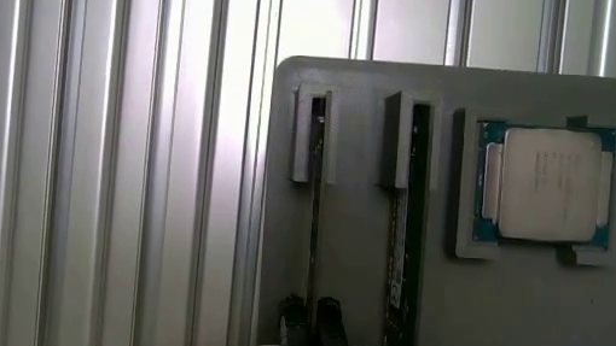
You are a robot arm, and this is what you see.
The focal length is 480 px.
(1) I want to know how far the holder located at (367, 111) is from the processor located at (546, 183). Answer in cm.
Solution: 7.2 centimetres.
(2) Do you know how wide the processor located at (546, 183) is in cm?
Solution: 5.1 centimetres.
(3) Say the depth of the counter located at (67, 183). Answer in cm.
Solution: 19.7 centimetres.
